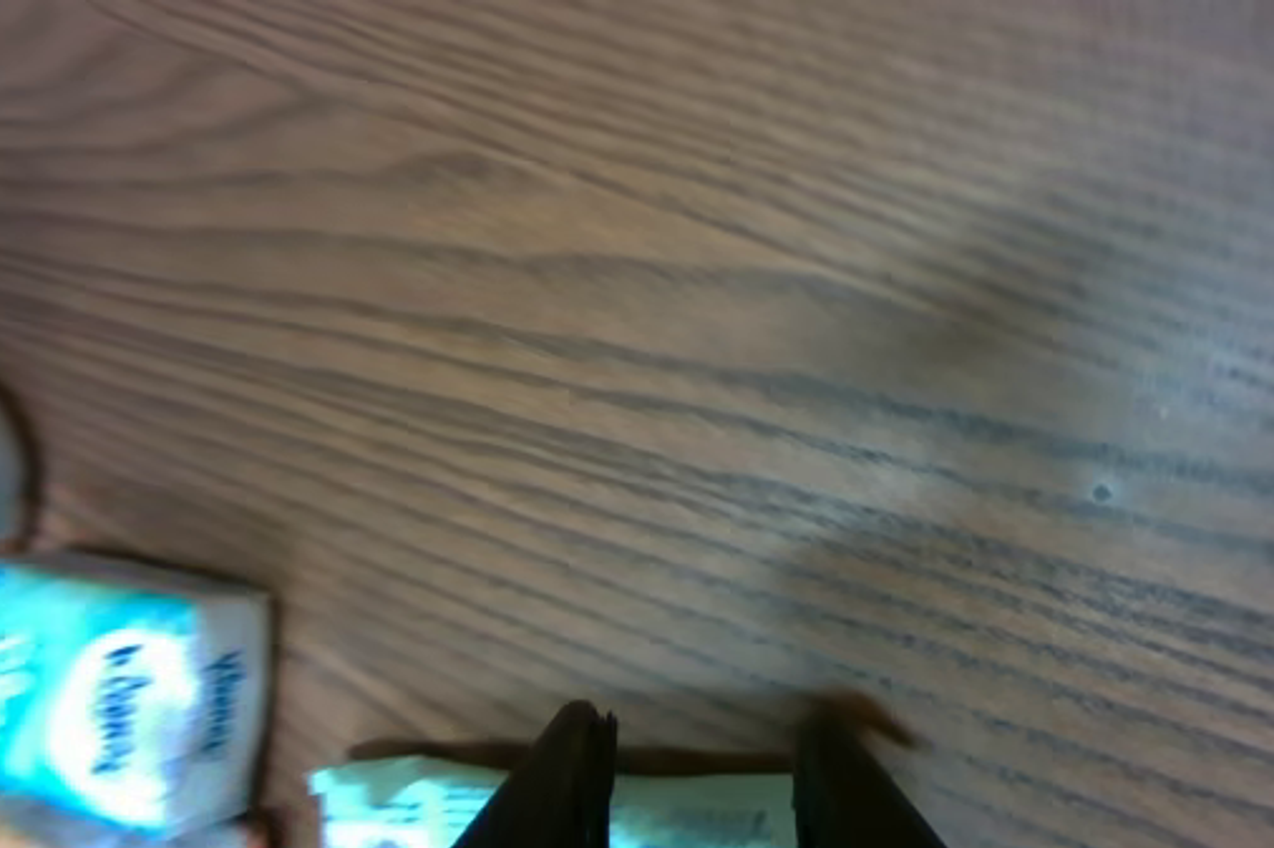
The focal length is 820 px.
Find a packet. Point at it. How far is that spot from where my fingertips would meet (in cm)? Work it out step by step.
Where the fingertips would meet: pixel (721, 748), depth ≈ 9.5 cm
Packet: pixel (101, 688), depth ≈ 16.9 cm
Ahead = object depth - fingertip depth = 16.9 - 9.5 = 7.4 cm
Right of the fingertips ≈ -13.0 cm
Down from the fingertips ≈ 1.5 cm
Distance = √(ahead² + right² + down²) = √(7.4² + (-13.0)² + 1.5²) = 15.0 cm
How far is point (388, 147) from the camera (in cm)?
18.1
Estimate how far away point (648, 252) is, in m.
0.163
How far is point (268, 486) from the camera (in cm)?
19.4
